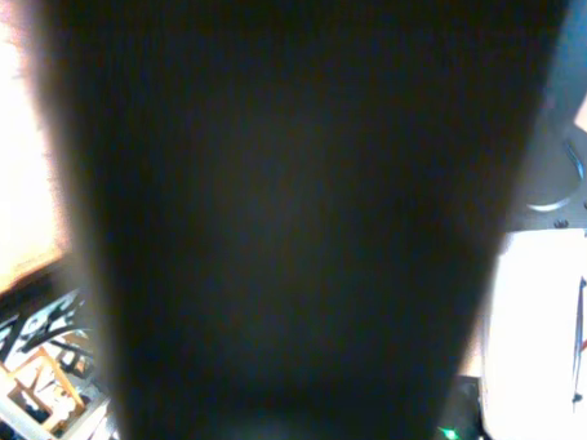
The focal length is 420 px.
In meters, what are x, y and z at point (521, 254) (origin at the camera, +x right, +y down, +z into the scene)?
(0.132, 0.020, 0.253)

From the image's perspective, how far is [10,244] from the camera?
285mm

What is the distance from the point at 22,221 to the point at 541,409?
14.90 inches

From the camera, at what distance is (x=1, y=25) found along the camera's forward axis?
0.166m

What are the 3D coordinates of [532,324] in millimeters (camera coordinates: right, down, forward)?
(148, 65, 271)

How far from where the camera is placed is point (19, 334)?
34.3 centimetres

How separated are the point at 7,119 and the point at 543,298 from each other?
319mm

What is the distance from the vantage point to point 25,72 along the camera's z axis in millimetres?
195

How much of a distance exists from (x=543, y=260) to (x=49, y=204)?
331 millimetres

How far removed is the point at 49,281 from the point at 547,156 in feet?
1.308

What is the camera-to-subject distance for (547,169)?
0.728 ft

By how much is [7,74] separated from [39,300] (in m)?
0.238

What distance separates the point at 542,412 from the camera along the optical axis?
29.3cm

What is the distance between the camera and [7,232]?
0.891 ft

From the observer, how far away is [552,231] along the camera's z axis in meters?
0.239

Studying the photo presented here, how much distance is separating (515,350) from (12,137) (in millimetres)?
329

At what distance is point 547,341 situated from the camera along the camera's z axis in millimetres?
274

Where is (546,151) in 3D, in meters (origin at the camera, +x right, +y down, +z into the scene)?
(0.126, -0.034, 0.218)
